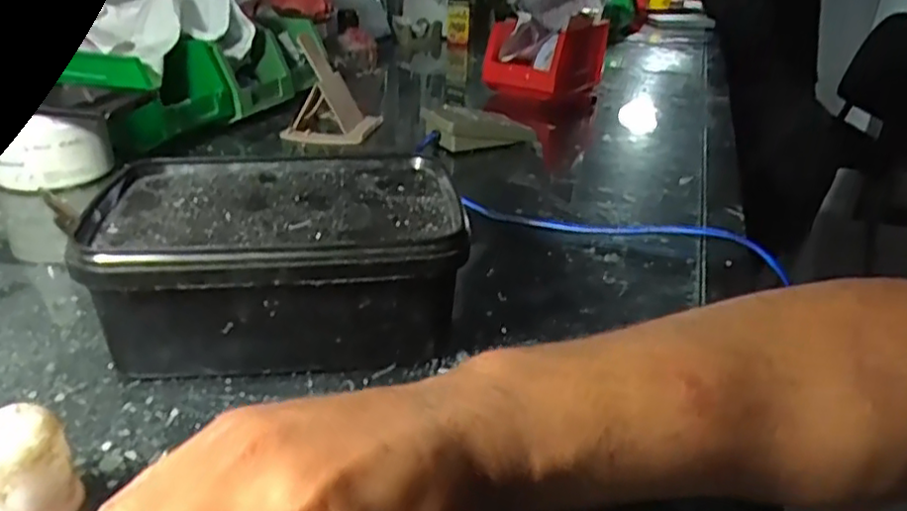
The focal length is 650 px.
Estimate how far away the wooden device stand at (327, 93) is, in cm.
69.1
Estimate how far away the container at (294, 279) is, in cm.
36.0
